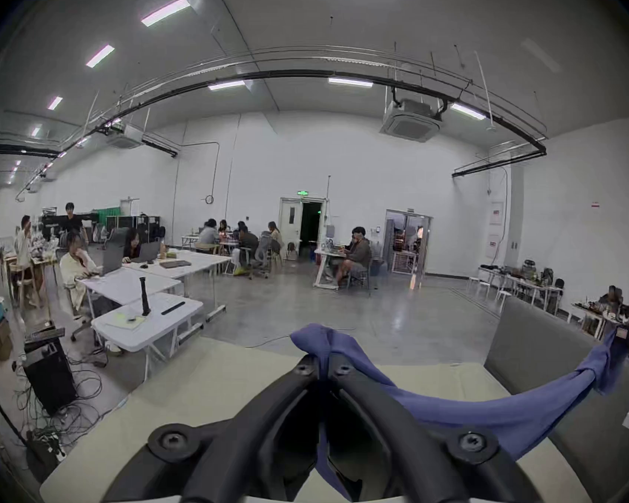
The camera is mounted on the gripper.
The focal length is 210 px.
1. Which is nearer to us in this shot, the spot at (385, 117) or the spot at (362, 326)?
The spot at (362, 326)
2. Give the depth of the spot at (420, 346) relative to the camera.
2.22 metres
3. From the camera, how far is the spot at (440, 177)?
6.33 metres
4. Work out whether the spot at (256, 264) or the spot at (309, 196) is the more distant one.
The spot at (309, 196)
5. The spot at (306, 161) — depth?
6.63 metres
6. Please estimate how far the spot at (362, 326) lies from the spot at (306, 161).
5.65 metres
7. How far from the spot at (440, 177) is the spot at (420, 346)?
6.43 metres
